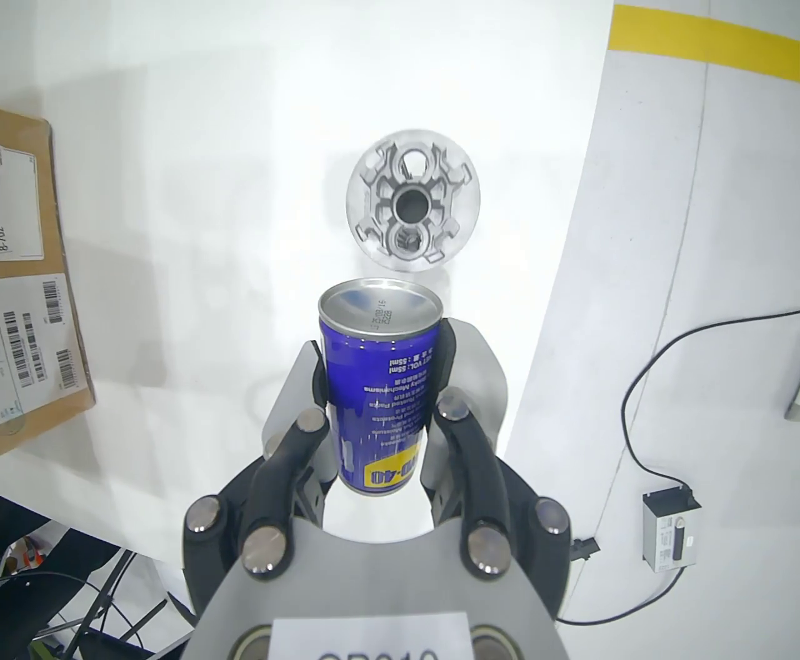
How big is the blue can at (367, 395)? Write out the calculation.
Real size ~ 8.1 cm
Endpoints: (354, 489), (385, 279)
Apparent size = sqrt((385 - 354)**2 + (489 - 279)**2) = 212 px
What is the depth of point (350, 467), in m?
0.12
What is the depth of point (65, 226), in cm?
21.8
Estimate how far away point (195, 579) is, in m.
0.06
